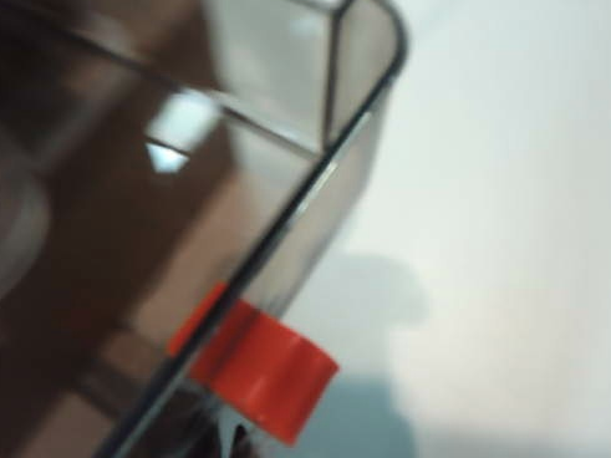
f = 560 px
Quick one: depth of point (528, 278)?
Answer: 8.9 inches
Quick one: depth of point (426, 44)?
Answer: 11.3 inches
Quick one: depth of point (565, 364)?
Answer: 8.3 inches
Quick one: depth of point (382, 281)?
Answer: 8.8 inches
Quick one: depth of point (456, 380)?
Answer: 8.1 inches
